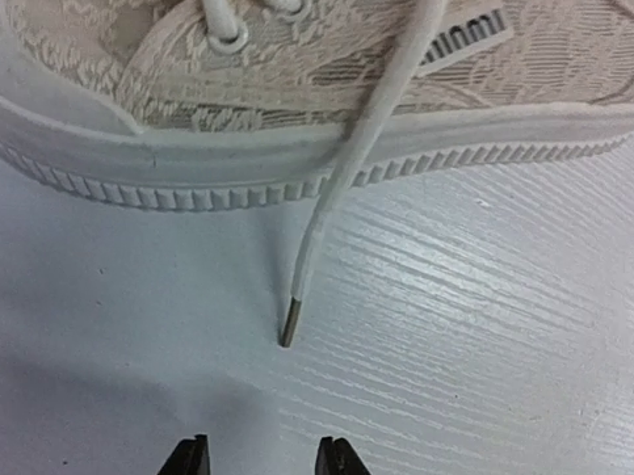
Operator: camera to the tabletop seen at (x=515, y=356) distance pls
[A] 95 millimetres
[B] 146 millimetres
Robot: B
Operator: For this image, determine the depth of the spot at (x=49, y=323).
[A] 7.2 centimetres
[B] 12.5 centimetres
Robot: B
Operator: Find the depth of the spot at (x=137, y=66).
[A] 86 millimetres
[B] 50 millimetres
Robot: A
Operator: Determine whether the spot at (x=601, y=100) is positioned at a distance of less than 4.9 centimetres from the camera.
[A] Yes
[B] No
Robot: B
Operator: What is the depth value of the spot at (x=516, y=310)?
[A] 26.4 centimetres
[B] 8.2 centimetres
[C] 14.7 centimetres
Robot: C
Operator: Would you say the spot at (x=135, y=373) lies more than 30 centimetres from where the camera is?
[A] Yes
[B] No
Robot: B
